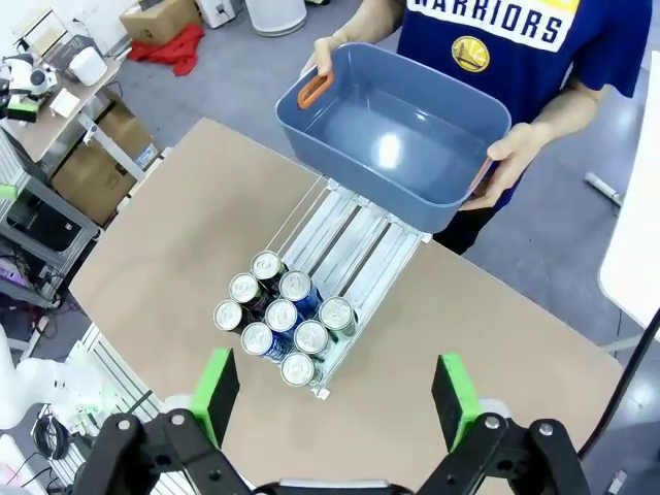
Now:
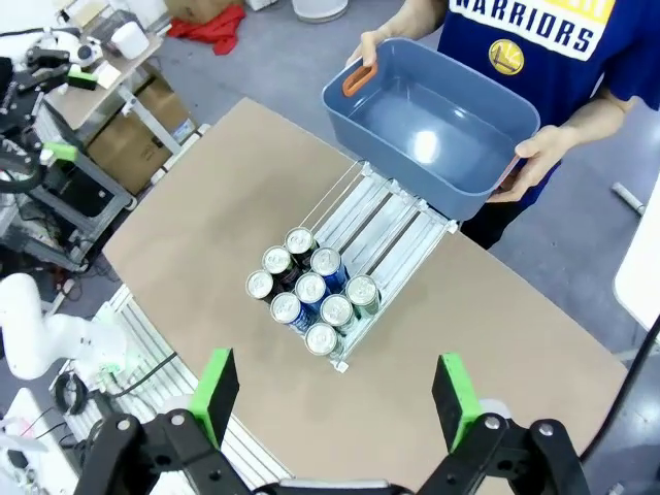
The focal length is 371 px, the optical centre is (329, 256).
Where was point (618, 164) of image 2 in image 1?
[588, 155]
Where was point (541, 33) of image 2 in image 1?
[507, 26]
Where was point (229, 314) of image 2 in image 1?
[201, 346]
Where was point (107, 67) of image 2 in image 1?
[66, 95]
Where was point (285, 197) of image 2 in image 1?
[249, 219]
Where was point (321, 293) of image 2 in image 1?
[292, 320]
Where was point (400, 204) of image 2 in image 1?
[370, 217]
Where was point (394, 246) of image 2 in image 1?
[367, 263]
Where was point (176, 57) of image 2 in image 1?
[136, 80]
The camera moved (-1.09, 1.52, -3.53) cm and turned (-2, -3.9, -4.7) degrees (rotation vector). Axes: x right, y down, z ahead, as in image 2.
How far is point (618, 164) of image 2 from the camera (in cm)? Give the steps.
Match in image 1: (588, 155)
Lens distortion: too large to triangulate
Depth by eye ≈ 160.4 cm
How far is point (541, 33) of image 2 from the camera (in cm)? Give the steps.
Match in image 1: (507, 26)
Lens distortion: too large to triangulate
Depth by eye ≈ 40.9 cm
